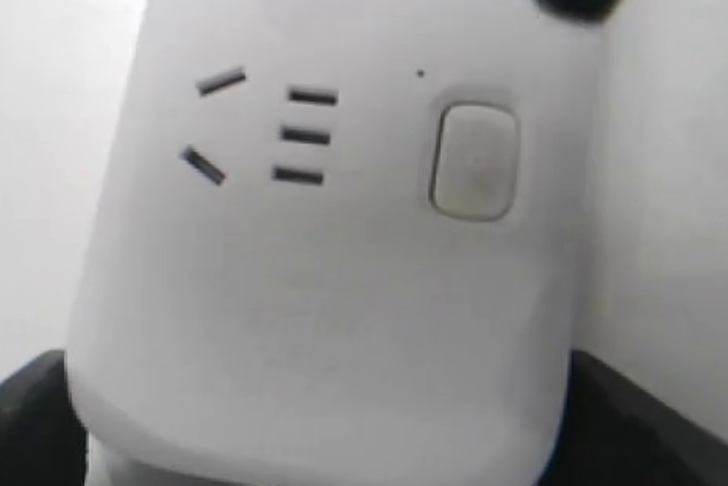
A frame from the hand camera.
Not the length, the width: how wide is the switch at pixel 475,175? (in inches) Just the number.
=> 0.4
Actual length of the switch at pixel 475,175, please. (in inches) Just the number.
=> 0.6
